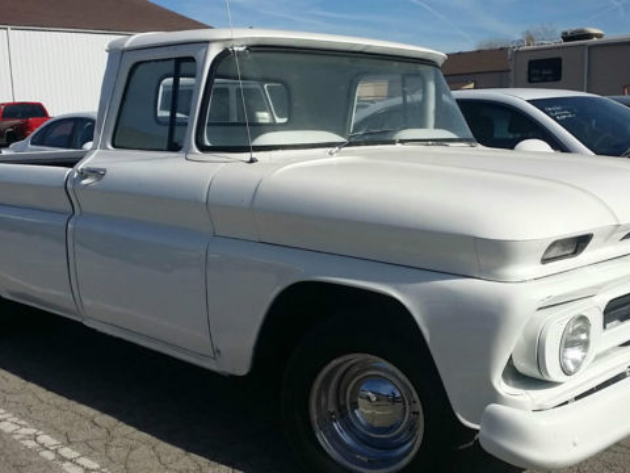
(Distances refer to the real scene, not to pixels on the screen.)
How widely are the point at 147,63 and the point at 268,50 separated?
0.73 metres

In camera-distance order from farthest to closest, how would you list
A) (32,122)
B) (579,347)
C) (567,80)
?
(32,122)
(567,80)
(579,347)

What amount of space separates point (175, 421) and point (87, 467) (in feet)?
2.01

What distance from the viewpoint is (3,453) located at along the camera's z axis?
390 centimetres

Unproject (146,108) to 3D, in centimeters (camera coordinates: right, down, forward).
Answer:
(-88, -67, 428)

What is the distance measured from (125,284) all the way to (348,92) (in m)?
1.48

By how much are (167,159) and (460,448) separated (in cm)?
196

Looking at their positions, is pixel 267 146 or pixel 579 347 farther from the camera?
pixel 267 146

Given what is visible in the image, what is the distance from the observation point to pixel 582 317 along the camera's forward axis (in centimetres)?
271

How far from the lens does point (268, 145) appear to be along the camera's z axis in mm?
3792

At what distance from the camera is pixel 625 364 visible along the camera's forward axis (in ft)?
9.48

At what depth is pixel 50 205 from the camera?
4.51 meters

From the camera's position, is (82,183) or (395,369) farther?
(82,183)

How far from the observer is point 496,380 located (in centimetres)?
263

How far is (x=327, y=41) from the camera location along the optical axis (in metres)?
4.15

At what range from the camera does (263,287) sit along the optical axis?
3.33 metres

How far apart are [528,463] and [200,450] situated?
1831mm

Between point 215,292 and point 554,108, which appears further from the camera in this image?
point 554,108

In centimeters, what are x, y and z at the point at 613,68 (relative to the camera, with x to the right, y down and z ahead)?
(495, -277, 1334)

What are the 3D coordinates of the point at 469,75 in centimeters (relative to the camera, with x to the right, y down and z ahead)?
(555, -579, 2912)

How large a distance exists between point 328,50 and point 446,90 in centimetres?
96

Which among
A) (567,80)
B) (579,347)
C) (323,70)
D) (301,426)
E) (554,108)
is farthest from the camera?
(567,80)

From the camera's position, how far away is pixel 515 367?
269 cm
